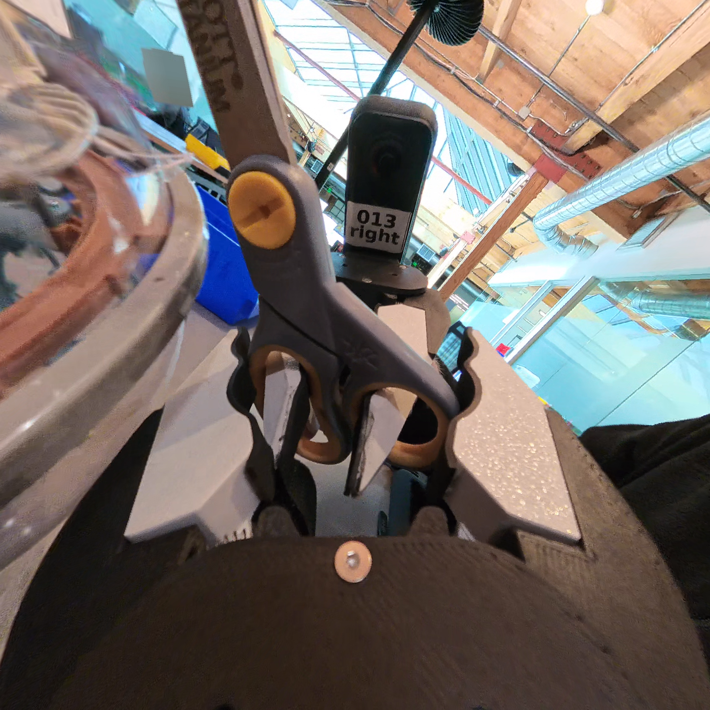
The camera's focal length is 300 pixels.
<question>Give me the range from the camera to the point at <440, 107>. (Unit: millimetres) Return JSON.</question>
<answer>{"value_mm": 4282}</answer>
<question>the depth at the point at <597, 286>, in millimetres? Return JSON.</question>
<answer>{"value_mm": 3666}</answer>
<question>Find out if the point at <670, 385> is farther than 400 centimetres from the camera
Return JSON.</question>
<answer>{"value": false}</answer>
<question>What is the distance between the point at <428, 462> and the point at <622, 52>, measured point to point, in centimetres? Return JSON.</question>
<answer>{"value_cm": 405.5}</answer>
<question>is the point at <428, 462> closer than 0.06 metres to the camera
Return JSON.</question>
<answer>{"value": false}</answer>
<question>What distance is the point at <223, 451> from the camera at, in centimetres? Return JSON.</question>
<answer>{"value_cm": 7.2}</answer>
